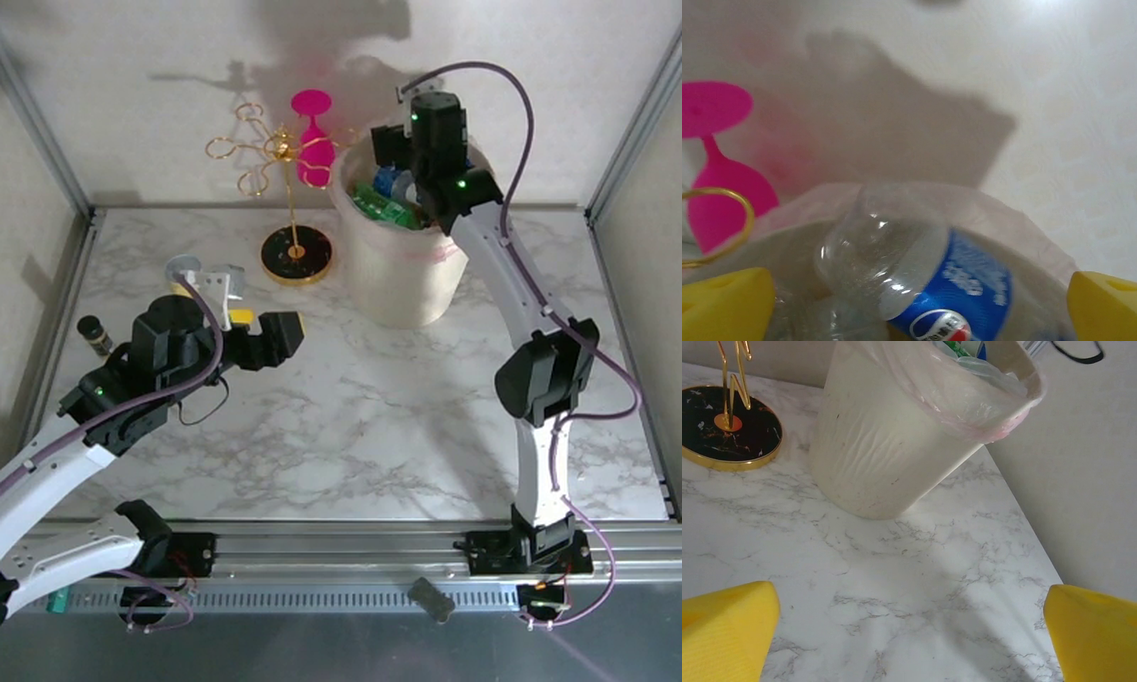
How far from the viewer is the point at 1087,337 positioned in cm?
8.3

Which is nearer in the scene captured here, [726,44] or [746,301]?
[746,301]

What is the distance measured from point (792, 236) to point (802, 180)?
0.642 ft

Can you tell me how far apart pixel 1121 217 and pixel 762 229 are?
1.154ft

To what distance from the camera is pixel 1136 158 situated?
0.278 m

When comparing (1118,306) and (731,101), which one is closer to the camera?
(1118,306)

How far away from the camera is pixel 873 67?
9.96 inches

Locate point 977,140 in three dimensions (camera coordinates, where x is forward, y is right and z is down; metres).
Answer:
(0.289, 0.064, -0.028)

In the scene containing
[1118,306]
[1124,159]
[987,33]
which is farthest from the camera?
[1124,159]

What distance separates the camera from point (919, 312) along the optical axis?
0.144 m

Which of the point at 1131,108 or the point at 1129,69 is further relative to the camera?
the point at 1131,108

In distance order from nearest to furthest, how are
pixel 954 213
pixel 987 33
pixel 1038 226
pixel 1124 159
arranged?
1. pixel 954 213
2. pixel 987 33
3. pixel 1124 159
4. pixel 1038 226

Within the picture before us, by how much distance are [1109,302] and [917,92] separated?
8.56 inches

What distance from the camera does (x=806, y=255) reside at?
180mm

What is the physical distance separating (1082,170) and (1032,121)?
0.080 m

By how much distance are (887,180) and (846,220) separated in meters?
0.160

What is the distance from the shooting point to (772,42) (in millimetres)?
250

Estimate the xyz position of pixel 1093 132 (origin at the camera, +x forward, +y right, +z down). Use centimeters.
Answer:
(26.7, 16.2, -3.3)

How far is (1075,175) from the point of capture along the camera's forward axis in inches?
11.85

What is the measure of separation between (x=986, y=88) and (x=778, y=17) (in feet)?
0.558

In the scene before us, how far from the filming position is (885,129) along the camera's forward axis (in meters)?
0.295

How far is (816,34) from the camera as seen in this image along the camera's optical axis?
0.241 metres

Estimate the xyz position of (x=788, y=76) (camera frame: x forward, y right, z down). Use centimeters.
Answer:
(27.0, -10.4, -8.1)
